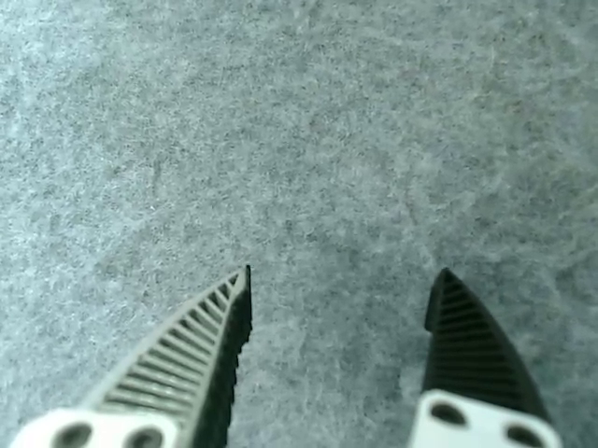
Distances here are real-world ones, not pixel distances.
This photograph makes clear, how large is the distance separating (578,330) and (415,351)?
0.196 feet

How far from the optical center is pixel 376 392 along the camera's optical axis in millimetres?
162

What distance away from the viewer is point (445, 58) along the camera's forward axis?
0.183 meters

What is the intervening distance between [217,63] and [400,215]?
113 millimetres

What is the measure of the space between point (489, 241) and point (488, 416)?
101mm

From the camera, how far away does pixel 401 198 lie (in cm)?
17.6

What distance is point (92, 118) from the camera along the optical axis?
0.678 feet

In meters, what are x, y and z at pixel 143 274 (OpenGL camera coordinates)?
(-0.068, -0.021, -0.186)

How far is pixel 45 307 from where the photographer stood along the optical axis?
18.9cm

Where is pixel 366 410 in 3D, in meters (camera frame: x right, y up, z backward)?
(0.026, -0.070, -0.162)

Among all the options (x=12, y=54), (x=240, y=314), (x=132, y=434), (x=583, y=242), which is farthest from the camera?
(x=12, y=54)

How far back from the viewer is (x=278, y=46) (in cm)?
19.9

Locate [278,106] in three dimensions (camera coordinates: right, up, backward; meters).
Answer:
(-0.009, 0.055, -0.193)

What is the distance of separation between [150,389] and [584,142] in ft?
0.580

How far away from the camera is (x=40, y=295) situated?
7.50 inches

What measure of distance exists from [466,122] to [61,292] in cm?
19.1

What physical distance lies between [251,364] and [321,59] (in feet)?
0.454

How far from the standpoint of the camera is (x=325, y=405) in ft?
0.538

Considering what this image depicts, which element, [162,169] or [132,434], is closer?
[132,434]

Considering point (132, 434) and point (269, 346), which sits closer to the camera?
point (132, 434)

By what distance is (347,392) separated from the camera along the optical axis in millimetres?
164

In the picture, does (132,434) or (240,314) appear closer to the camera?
(132,434)

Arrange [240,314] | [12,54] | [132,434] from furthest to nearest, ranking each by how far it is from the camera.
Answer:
[12,54]
[240,314]
[132,434]
